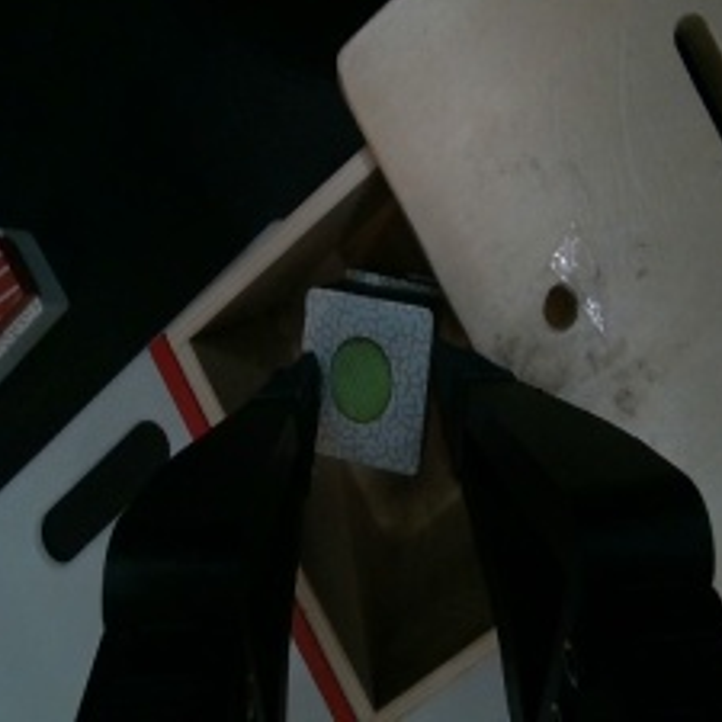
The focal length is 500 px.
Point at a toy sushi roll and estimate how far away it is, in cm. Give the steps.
Location: (367, 377)
Edges: (323, 372), (429, 378)
Apparent size = √((429 − 323)² + (378 − 372)²) = 106 px
Actual size ≈ 2.8 cm
Depth = focal length × actual size ÷ apparent size = 500 × 2.8 ÷ 106 = 13.2 cm
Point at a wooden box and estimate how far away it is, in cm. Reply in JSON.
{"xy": [556, 123], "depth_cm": 13.8}
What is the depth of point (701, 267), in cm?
13.6
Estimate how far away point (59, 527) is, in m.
0.262
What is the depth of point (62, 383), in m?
0.258
